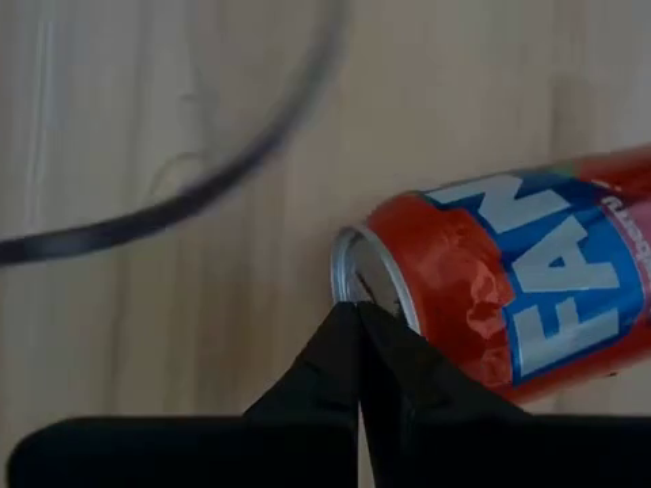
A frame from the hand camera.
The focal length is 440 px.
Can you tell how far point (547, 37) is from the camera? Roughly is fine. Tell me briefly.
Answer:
Roughly 0.18 m.
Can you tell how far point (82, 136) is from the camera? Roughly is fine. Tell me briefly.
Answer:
Roughly 0.13 m.
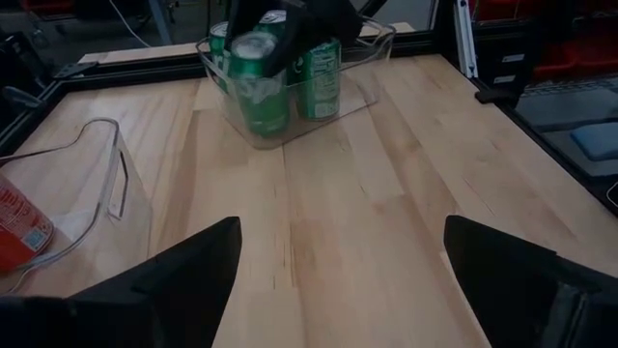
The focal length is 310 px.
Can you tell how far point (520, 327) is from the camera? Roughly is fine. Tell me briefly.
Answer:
Roughly 0.07 m.
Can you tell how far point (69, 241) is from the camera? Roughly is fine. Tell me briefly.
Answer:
Roughly 0.33 m.
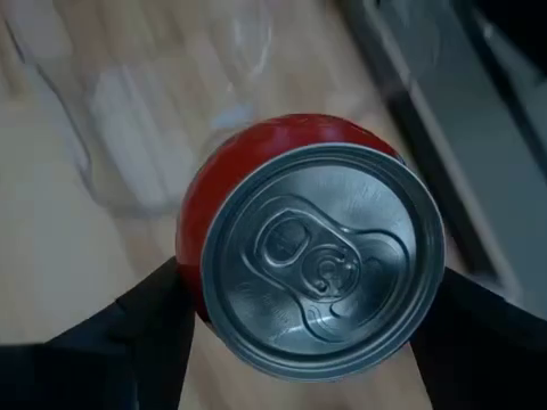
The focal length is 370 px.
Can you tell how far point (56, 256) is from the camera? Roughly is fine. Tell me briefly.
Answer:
Roughly 0.30 m.
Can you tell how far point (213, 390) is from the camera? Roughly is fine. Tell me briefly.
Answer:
Roughly 0.30 m.
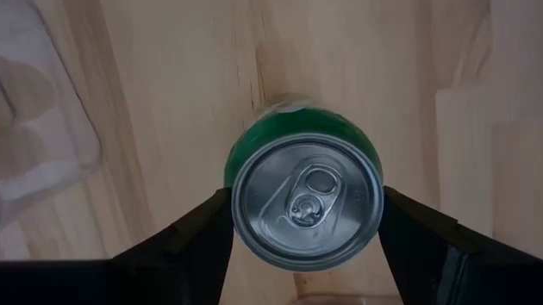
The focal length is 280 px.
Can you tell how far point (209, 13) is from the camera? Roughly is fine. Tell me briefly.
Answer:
Roughly 0.21 m.
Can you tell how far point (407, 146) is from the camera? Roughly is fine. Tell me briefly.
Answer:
Roughly 0.23 m.
